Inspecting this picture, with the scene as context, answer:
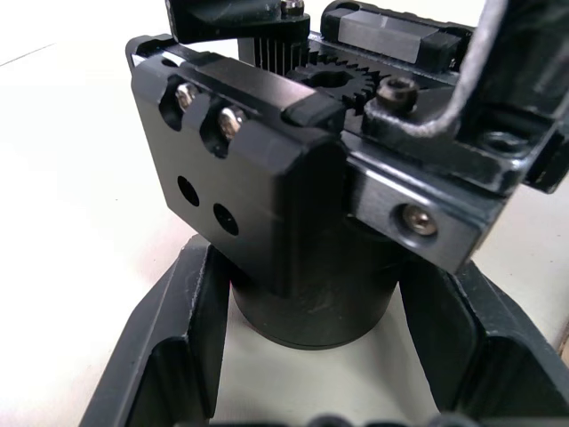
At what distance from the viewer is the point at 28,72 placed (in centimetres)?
19.8

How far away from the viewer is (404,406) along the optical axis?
0.269 feet

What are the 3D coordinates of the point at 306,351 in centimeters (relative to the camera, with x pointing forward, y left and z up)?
(8.8, -0.6, -3.5)

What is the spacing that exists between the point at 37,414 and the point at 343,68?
101mm

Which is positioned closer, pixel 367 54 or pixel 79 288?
pixel 367 54

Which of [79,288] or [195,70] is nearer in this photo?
[195,70]

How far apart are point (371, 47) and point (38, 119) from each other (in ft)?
0.528

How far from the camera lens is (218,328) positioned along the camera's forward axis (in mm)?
72

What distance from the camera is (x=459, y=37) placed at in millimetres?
68

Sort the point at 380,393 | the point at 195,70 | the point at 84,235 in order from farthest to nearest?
the point at 84,235
the point at 380,393
the point at 195,70

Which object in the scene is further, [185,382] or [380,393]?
[380,393]

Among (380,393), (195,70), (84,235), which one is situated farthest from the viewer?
(84,235)

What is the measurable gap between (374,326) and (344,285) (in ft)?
0.098

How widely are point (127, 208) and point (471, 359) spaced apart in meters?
0.110

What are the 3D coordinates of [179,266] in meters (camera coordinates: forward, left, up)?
(0.070, 0.020, -0.011)

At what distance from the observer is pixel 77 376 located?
0.279 feet

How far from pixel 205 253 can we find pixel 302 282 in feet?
0.076

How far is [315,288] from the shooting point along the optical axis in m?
0.069

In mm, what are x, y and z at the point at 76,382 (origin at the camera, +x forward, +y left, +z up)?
(84, 50, -42)

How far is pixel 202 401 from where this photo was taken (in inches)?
2.60

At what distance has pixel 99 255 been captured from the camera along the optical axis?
10.9 cm

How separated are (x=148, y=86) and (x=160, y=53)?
1.2 centimetres

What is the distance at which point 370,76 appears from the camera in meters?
0.067
